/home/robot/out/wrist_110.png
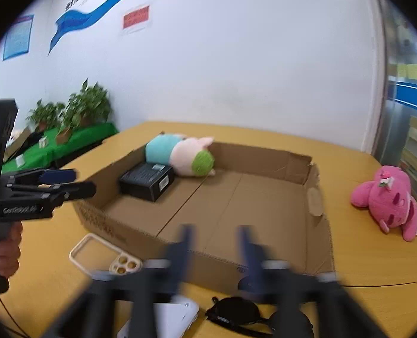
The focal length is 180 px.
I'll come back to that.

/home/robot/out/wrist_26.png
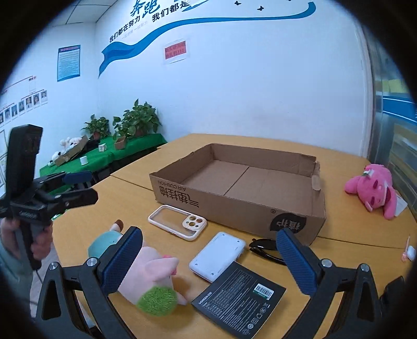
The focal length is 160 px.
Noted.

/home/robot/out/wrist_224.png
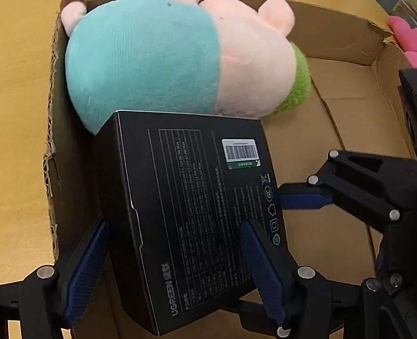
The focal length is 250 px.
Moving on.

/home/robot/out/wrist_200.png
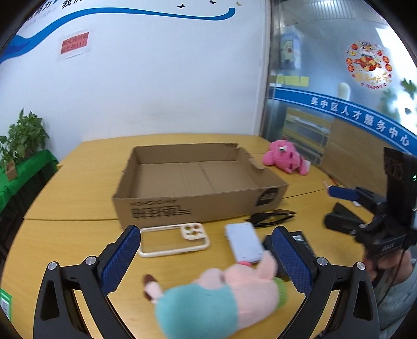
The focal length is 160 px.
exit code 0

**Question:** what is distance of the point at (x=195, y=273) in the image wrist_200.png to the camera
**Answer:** 26.3 cm

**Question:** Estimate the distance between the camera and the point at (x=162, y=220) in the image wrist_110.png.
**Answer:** 33.7 cm

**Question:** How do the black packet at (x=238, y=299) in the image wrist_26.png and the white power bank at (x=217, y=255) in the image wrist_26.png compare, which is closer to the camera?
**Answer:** the black packet

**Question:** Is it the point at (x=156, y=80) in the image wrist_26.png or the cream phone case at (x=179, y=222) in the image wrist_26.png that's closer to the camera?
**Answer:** the cream phone case at (x=179, y=222) in the image wrist_26.png

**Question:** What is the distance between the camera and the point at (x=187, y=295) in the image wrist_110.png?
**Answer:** 20.7 cm

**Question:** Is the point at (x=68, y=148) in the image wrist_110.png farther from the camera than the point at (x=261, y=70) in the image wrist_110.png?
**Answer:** yes

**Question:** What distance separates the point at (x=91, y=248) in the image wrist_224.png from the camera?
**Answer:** 8.9 cm

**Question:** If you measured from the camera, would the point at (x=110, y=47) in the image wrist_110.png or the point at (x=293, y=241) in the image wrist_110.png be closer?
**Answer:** the point at (x=293, y=241) in the image wrist_110.png

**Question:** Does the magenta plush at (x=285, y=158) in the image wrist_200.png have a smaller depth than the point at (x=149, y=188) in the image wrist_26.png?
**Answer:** no

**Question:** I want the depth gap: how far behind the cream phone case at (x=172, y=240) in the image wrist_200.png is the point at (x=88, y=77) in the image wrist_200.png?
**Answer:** 34.0 cm

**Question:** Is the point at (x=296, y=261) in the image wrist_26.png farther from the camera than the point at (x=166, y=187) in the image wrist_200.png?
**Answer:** no

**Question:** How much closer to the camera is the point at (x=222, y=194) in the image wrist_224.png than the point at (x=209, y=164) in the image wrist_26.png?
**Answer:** 59.0 cm

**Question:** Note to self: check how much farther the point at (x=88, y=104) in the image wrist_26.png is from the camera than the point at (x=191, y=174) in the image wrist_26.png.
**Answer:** 110.3 cm

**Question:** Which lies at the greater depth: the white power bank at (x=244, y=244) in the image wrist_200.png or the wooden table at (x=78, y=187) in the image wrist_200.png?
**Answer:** the wooden table

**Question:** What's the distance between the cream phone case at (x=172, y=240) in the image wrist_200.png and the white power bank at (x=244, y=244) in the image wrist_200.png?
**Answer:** 15.5 cm

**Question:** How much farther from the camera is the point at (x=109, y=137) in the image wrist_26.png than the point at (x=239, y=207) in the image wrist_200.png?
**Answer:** 150.7 cm

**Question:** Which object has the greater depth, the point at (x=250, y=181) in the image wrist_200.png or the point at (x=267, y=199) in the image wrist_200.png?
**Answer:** the point at (x=250, y=181) in the image wrist_200.png

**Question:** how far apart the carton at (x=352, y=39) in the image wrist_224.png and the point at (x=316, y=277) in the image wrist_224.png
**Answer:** 36.0 cm

